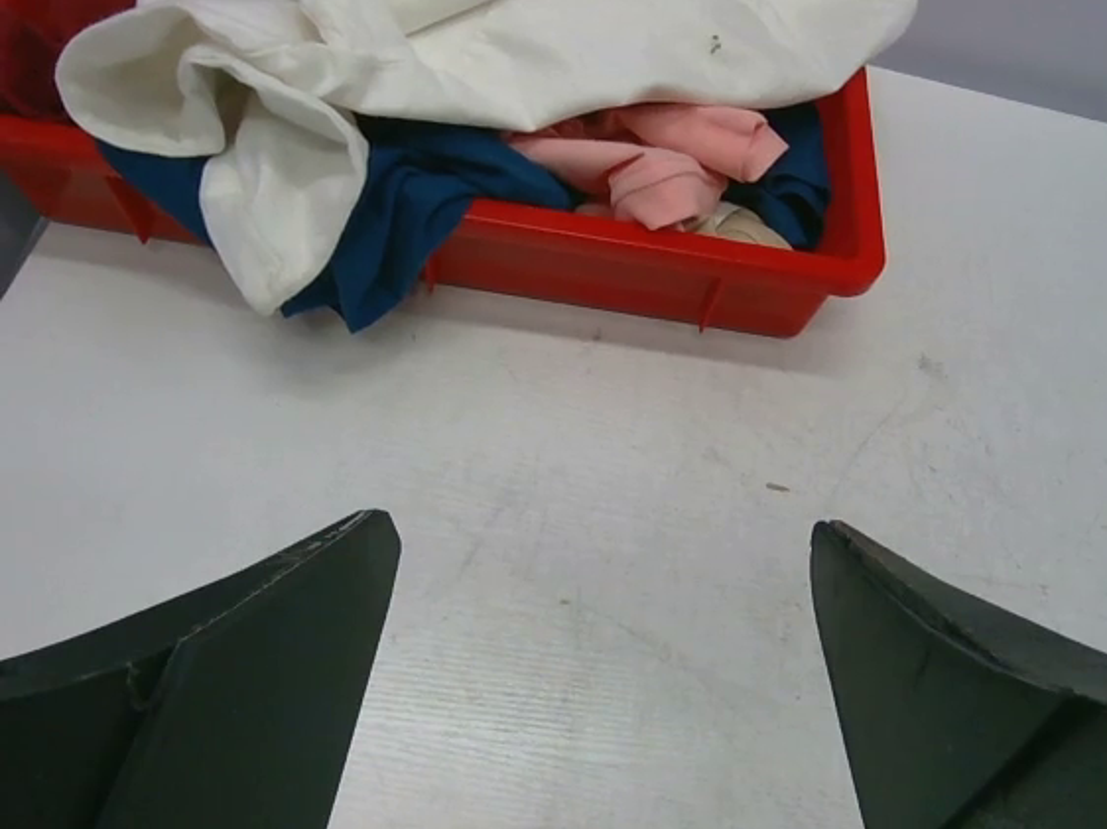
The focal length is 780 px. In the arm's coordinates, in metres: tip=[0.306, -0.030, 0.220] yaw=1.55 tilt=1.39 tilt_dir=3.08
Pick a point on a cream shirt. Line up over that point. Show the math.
Cream shirt: at (493, 34)
Where the gripper would land: (533, 715)
Offset right in the picture ~ -0.044 m
Offset up in the picture ~ 0.268 m
Picture right, in the arm's axes = (cos(yaw), sin(yaw)) = (cos(1.55), sin(1.55)) = (0.021, 1.000)
Picture up, in the arm's axes = (-sin(yaw), cos(yaw)) = (-1.000, 0.021)
Move = offset right * picture right + offset up * picture up = -0.044 * (0.021, 1.000) + 0.268 * (-1.000, 0.021) = (-0.269, -0.038) m
Goal = tip + move = (0.306, -0.030) + (-0.269, -0.038) = (0.037, -0.068) m
Length of the move = sqrt((-0.269)**2 + (-0.038)**2) = 0.272 m
Lined up before moving (within 0.02 m)? 0.272 >= 0.02, so no
